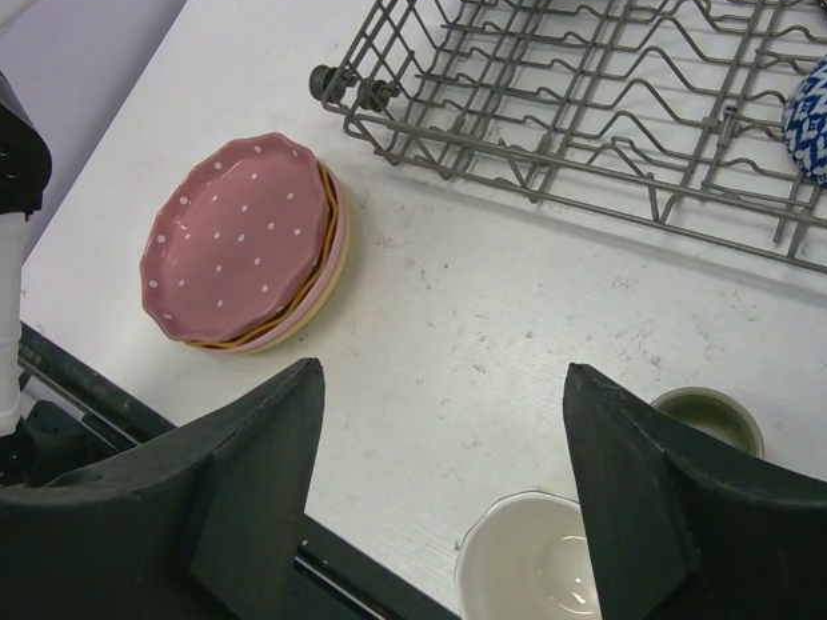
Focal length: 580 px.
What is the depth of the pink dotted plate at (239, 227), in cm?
48.7
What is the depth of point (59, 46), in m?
0.671
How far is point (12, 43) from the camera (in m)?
0.633
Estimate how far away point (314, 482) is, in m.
0.453
